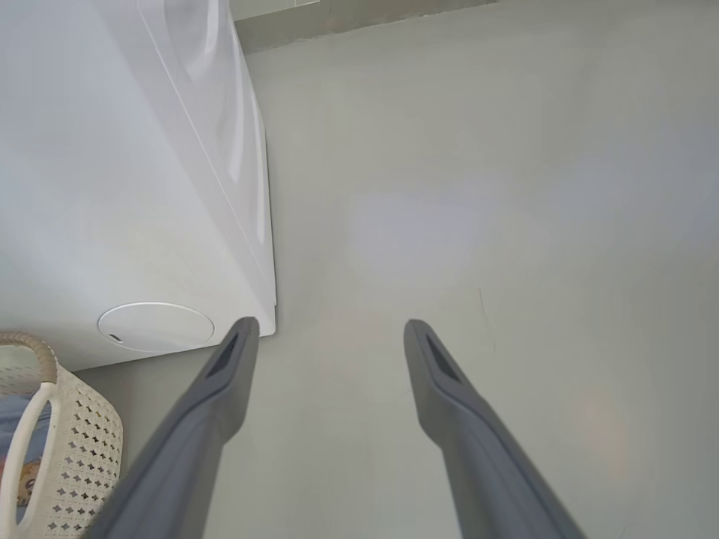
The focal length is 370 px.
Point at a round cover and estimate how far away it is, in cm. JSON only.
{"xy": [154, 327], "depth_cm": 34.7}
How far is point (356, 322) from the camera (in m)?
0.41
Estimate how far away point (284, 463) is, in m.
0.34
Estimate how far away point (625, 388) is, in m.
0.33
